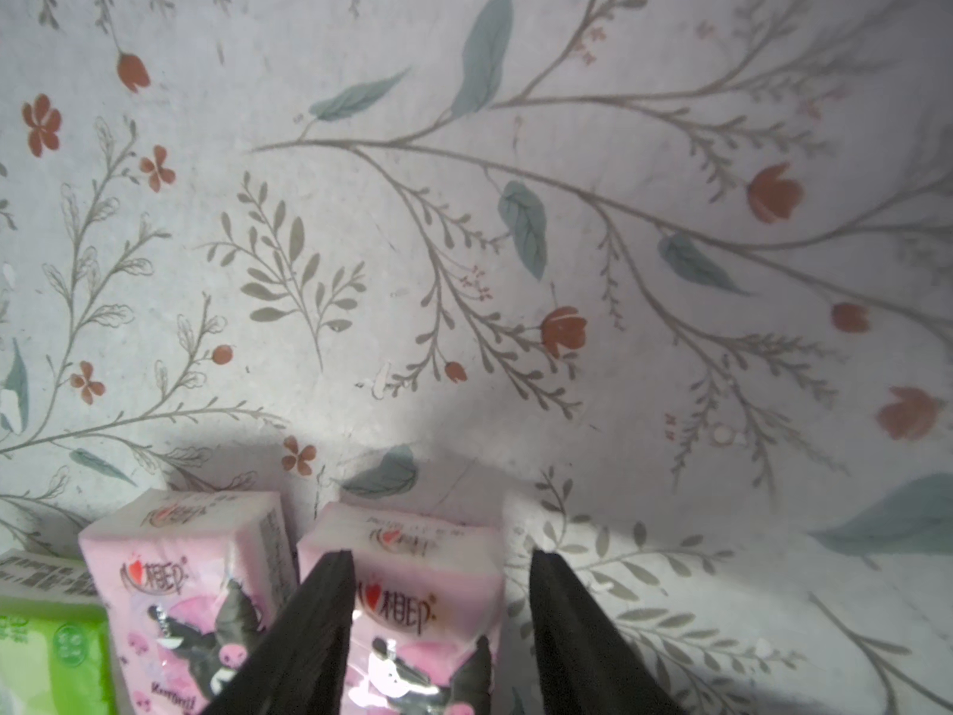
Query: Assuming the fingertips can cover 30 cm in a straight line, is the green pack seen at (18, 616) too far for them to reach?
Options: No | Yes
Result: No
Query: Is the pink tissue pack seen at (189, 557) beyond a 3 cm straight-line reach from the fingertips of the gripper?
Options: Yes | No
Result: Yes
